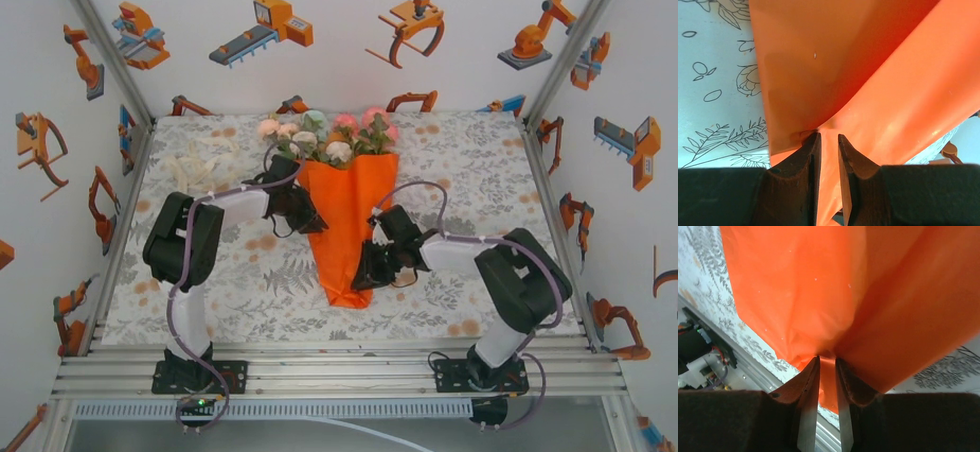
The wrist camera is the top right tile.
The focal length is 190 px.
the paper at x=876, y=70 left/right from fingers: 1.4 inches to the right
remaining TCP advance to the paper at x=876, y=70: 1.2 inches
